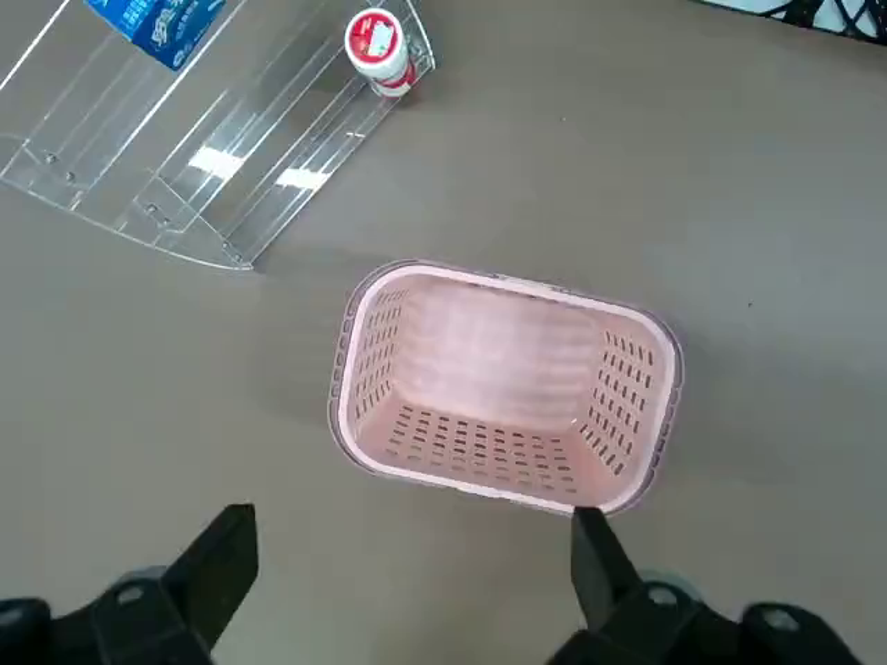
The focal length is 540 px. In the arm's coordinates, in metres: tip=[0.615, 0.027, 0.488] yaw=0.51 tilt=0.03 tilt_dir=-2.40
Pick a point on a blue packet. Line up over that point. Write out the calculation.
Blue packet: pixel (153, 21)
Where the gripper would land: (456, 328)
Offset right in the image ≈ -0.202 m
Offset up in the image ≈ 0.243 m
Image right, in the arm's axes = (cos(yaw), sin(yaw)) = (cos(0.51), sin(0.51)) = (0.873, 0.488)
Image up, in the arm's axes = (-sin(yaw), cos(yaw)) = (-0.488, 0.873)
Move = offset right × image right + offset up × image up = -0.202 × (0.873, 0.488) + 0.243 × (-0.488, 0.873) = (-0.295, 0.114) m
Target = tip + move = (0.615, 0.027) + (-0.295, 0.114) = (0.320, 0.141) m
Length of the move = √((-0.295)² + 0.114²) = 0.316 m
Lined up already (within 0.02 m)? 0.316 ≥ 0.02, so no
